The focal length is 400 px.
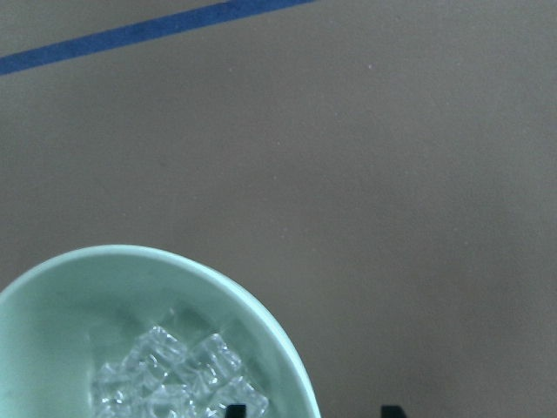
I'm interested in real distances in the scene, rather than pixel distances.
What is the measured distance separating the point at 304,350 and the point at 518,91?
0.142 m

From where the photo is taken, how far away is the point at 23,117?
0.211 m

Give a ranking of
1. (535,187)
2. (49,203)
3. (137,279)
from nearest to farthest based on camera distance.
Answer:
(535,187) < (137,279) < (49,203)

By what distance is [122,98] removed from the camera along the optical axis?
0.660ft

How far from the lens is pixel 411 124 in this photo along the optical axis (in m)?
0.174

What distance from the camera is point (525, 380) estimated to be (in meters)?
0.159

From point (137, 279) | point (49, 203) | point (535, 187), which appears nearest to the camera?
point (535, 187)

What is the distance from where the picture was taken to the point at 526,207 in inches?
6.42

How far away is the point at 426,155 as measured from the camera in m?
0.172

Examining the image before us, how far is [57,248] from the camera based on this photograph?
0.203 metres

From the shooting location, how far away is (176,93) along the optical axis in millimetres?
196

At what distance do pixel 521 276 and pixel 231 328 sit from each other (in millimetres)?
124

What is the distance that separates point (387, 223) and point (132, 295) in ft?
0.392

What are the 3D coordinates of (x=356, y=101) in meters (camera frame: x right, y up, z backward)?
(0.034, 0.047, -0.179)

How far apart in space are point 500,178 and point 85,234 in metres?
0.193

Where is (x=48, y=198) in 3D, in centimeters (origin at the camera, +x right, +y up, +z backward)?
(-11.8, 0.4, -20.6)

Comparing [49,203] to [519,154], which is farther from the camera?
[49,203]

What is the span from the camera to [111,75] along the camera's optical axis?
0.666 feet

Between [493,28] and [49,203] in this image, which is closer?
[493,28]

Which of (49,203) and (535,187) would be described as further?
(49,203)

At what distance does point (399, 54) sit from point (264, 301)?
125mm

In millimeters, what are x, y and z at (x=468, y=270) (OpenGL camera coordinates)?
(78, -26, -166)

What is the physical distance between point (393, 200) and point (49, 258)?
0.171 meters
